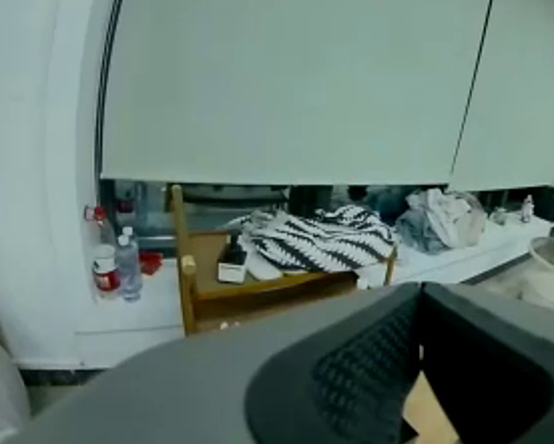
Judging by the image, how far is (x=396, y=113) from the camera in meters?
1.335

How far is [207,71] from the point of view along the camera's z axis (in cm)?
106.0

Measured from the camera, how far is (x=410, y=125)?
4.562ft

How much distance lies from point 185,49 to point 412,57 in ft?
3.296

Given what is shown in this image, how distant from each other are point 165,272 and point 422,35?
5.167ft

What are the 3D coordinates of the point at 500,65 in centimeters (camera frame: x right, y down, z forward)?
(136.7, -98.4, 138.4)

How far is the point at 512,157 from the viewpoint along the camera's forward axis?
1808 mm

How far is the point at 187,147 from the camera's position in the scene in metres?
1.170

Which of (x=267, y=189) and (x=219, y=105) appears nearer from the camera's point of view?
(x=219, y=105)

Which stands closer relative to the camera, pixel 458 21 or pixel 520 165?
pixel 458 21

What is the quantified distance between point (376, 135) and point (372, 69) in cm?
32.3

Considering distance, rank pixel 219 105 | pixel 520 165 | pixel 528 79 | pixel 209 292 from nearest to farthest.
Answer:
1. pixel 209 292
2. pixel 219 105
3. pixel 528 79
4. pixel 520 165

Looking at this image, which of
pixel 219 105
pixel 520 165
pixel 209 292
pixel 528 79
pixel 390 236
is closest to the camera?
pixel 209 292

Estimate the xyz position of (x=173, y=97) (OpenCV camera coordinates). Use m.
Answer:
(-0.383, -0.406, 1.074)

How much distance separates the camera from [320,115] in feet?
4.077

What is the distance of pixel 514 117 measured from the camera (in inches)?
64.01

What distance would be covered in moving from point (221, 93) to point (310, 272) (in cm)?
69.8

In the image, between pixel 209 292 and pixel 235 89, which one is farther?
pixel 235 89

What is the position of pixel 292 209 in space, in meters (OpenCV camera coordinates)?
(0.082, -0.067, 1.801)

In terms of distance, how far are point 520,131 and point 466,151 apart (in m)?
0.697

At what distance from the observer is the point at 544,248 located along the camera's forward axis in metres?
1.537

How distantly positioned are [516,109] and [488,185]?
2.088 ft

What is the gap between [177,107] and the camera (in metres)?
1.095
